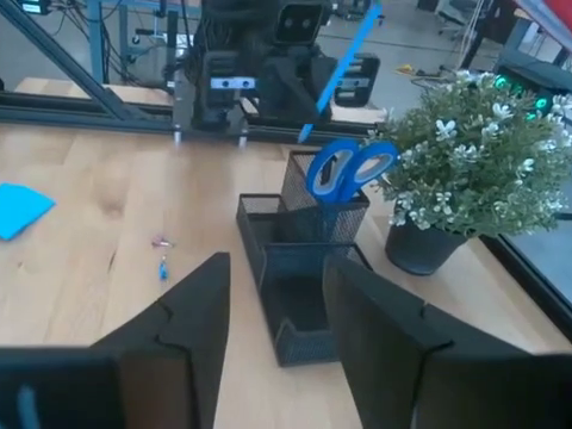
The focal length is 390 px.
(1) How far forward until the jaws are level with the blue-handled scissors, in inches? Return JSON.
Solution: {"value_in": 9.3}
(2) Q: lateral offset of the blue-handled scissors from the end effector's fingertips. Measure in inches. Return JSON. Use signs: + is right.
Solution: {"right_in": 3.4}
